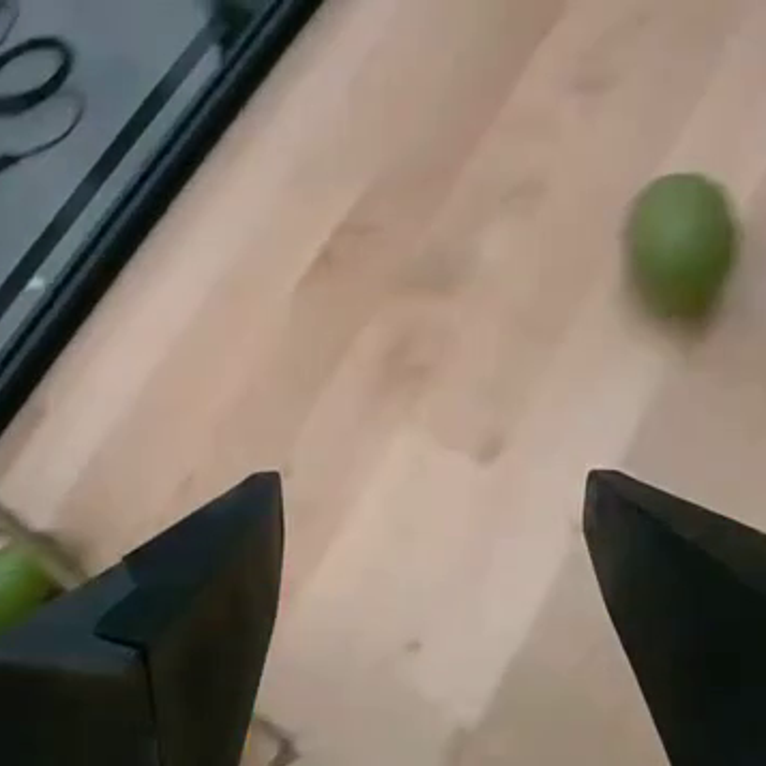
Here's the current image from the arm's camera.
grip width for the green round fruit: 4.3 centimeters
the green round fruit range from camera: 28.7 centimeters
